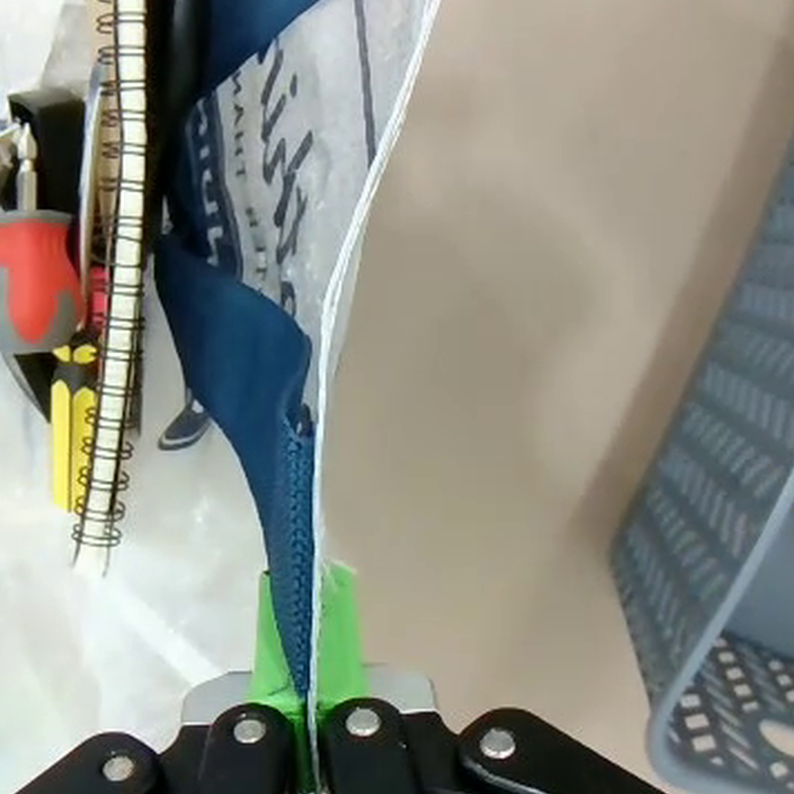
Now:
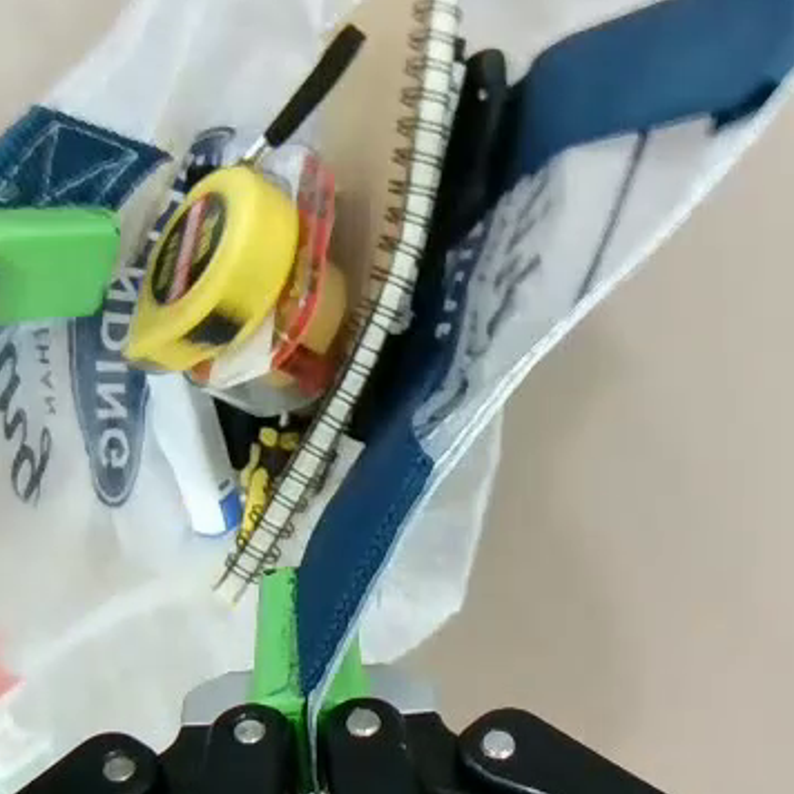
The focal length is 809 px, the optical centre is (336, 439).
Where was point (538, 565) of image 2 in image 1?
[386, 486]
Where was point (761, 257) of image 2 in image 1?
[602, 125]
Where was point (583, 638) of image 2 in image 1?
[447, 562]
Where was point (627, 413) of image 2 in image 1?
[465, 311]
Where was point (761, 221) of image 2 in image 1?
[598, 86]
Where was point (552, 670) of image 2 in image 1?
[418, 598]
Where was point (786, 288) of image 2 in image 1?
[634, 156]
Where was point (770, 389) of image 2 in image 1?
[627, 269]
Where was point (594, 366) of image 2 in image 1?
[421, 264]
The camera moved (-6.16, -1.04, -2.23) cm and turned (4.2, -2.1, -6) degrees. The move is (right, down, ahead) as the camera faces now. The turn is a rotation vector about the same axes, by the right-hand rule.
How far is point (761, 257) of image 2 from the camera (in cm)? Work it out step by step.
Same point in image 1: (602, 125)
Lens distortion: too large to triangulate
Estimated depth ≈ 32.2 cm
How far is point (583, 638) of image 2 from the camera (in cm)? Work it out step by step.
Same point in image 1: (447, 562)
Lens distortion: too large to triangulate
Estimated depth ≈ 35.4 cm
